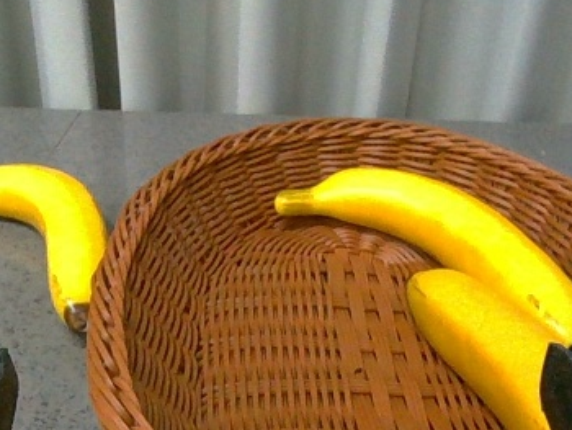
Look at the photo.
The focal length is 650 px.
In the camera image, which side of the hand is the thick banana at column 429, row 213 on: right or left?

right

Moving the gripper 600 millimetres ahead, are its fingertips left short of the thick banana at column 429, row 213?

no

